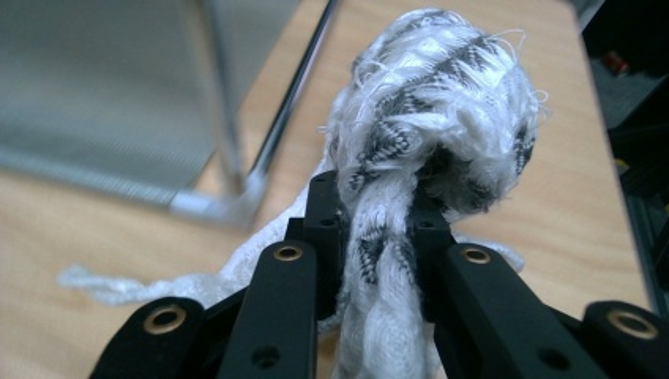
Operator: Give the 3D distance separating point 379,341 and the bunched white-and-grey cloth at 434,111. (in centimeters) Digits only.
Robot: 5
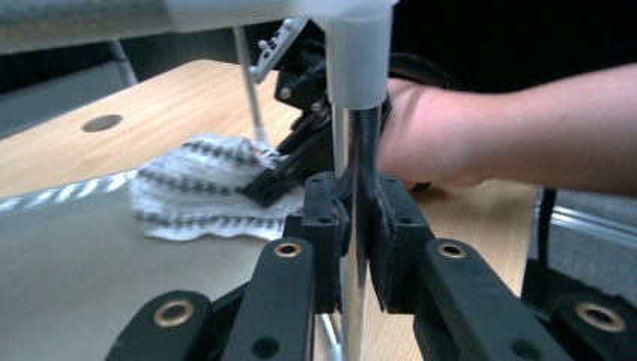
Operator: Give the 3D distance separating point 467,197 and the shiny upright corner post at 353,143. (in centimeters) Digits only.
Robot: 23
